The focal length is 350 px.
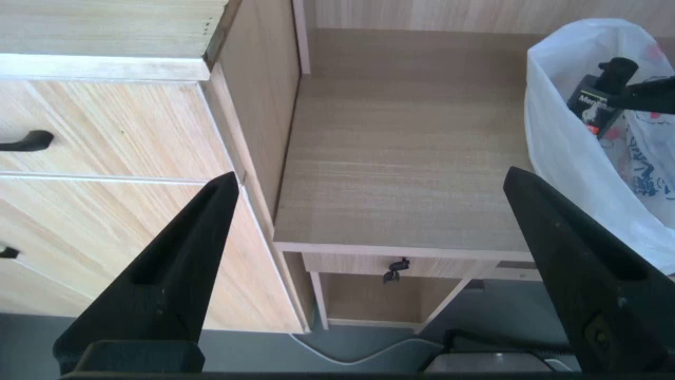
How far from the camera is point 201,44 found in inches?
9.08

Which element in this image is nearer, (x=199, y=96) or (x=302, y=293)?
(x=199, y=96)

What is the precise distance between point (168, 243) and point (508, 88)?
62.1cm

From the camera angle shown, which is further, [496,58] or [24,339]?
[24,339]

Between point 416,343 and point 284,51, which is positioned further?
point 416,343

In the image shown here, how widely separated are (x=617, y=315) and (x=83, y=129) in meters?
0.355

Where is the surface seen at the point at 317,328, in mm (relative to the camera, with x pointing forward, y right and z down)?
(1009, -50, 390)

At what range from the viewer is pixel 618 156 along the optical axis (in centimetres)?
49.5

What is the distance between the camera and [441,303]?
0.727 m

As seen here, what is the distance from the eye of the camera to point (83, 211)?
16.40 inches

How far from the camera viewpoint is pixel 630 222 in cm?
34.9

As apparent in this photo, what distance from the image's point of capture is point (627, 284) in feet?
0.252

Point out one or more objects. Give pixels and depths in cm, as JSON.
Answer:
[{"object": "bottle", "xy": [596, 97], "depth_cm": 43.1}]

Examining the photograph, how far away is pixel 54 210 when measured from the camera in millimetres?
422

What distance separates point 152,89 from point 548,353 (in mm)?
1150

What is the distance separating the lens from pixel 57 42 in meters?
0.235

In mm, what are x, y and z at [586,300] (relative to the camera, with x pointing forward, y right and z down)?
(85, 62, 26)

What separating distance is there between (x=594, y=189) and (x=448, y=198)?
0.157 metres
